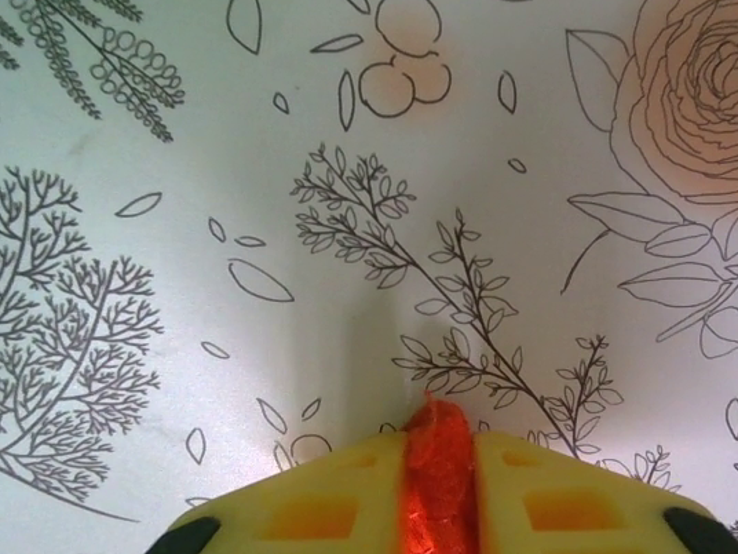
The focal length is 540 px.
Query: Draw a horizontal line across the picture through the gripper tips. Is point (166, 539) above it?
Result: no
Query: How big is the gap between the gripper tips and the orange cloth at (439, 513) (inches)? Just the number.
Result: 0.4
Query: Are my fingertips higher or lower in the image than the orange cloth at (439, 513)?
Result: higher
